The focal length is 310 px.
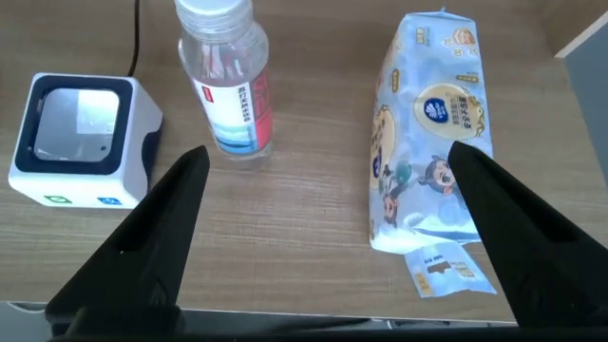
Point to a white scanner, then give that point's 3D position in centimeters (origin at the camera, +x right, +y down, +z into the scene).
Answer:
(82, 138), at (-20.0, -3.0, 27.8)

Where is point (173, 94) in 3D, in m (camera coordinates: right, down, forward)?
(-0.158, -0.093, 0.376)

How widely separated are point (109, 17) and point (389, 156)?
16.40 inches

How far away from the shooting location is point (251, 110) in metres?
0.236

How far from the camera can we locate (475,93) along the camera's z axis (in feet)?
0.961

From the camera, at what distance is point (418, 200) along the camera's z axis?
0.808 ft

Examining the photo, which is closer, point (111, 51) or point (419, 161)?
point (419, 161)

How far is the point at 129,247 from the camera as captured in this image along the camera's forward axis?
0.081 metres

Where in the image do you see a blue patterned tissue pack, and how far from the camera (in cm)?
[428, 142], 26.7 cm

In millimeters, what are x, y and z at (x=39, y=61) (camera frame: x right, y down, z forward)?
(-328, -136, 382)

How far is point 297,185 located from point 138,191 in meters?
0.163

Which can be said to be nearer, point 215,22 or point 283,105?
point 215,22

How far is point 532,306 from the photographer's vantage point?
7.9cm

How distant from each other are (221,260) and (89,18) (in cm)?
37.4

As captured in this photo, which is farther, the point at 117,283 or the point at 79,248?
the point at 79,248

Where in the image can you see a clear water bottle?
(228, 81)

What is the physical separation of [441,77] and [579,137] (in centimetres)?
25.3

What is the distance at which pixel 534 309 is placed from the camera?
0.078 m

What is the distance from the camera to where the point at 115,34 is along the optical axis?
407 millimetres

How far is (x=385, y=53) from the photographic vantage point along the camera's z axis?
0.440 meters
